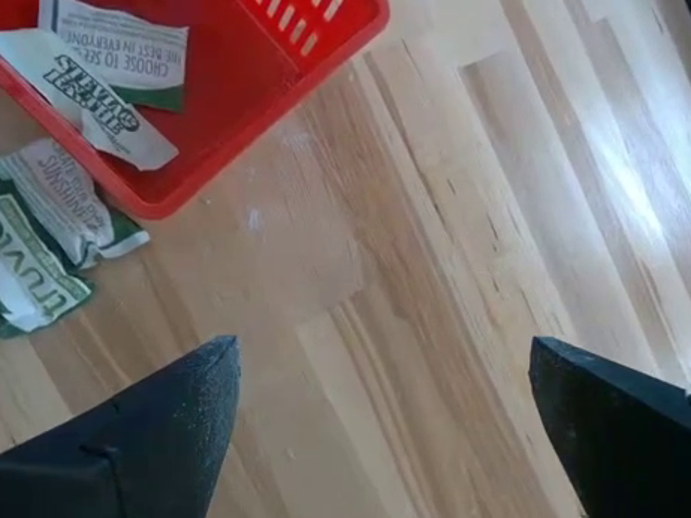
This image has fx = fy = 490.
how far should the hand go to the side and up or down to be in front of the packet seen at 21,246
A) 12.5 cm to the left, 0.4 cm up
B) 12.5 cm to the right, 0.4 cm up
A
Along the gripper's forward direction, how far do the fingertips have left to the packet seen at 21,246?
A) 6.5 cm
B) 3.2 cm
A
